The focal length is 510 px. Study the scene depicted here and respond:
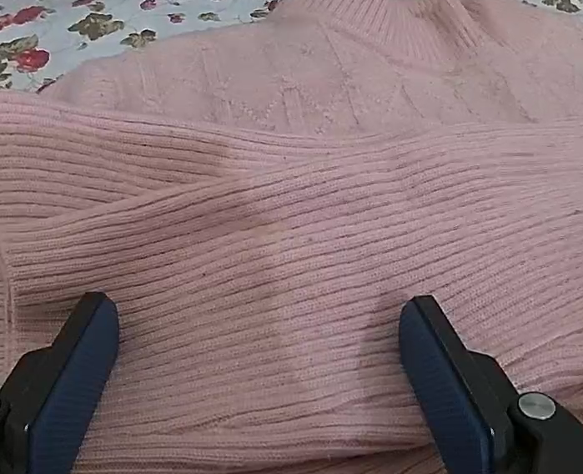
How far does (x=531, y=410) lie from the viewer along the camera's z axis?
0.076m

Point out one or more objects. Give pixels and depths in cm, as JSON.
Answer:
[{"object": "pink sweater", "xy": [351, 228], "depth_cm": 13.0}]

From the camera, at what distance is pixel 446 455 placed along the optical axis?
0.084 metres

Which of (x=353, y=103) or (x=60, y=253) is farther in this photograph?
(x=353, y=103)

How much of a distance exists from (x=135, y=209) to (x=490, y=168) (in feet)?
0.334

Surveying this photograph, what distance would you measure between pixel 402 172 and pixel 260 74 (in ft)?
0.258

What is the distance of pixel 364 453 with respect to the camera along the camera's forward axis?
9.7cm

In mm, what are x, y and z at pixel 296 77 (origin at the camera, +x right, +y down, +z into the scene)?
(2, -61, 190)

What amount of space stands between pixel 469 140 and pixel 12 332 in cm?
13.9

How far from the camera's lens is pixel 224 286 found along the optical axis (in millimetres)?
118

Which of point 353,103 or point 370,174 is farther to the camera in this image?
point 353,103

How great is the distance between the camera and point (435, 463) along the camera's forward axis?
10.0 centimetres

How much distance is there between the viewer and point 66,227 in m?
0.118

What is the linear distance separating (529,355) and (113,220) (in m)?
0.105

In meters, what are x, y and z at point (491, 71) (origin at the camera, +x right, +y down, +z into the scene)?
(0.091, -0.072, 0.210)

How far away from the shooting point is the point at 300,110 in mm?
179

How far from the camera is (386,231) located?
13.0 centimetres

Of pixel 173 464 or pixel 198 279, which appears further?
pixel 198 279
